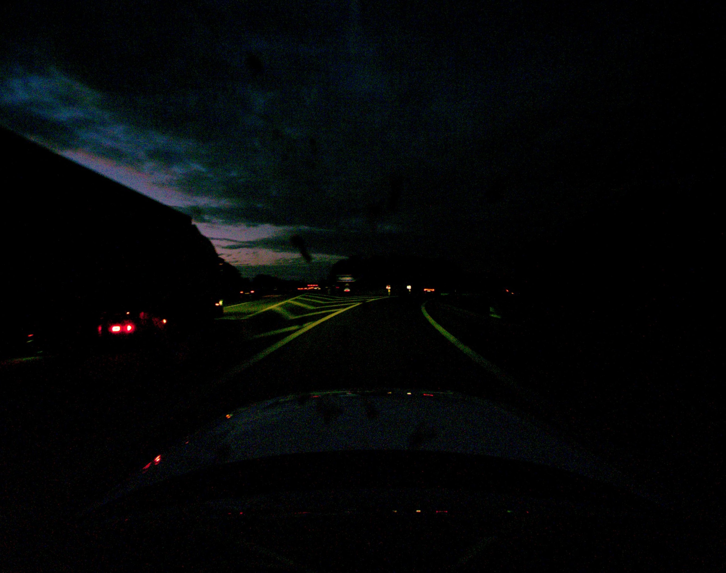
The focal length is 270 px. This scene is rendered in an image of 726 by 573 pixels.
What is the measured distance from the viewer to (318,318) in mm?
11732

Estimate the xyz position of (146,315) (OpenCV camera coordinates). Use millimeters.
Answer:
(-6127, 844, 7506)

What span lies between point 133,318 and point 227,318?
6200mm

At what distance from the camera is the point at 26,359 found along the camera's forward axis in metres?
5.11

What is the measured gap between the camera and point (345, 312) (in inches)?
577

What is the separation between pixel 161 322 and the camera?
8057 mm

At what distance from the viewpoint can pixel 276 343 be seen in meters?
7.00

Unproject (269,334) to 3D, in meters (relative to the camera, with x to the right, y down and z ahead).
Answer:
(-3.01, 1.50, 8.34)

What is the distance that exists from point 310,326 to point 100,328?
5371 mm

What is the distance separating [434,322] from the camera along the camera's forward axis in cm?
1143

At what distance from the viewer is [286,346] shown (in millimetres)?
6706

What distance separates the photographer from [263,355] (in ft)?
19.0

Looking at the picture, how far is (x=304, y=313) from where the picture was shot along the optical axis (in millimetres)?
13819

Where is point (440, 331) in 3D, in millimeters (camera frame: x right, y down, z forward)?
(2406, 1536, 9058)
